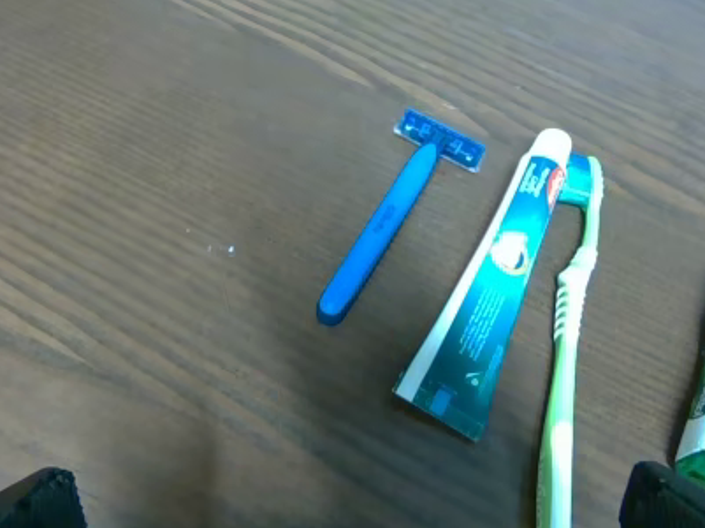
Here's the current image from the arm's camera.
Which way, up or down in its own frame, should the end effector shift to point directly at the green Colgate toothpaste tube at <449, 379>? down
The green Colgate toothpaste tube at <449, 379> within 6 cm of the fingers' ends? nope
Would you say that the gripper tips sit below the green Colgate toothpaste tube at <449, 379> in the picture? yep
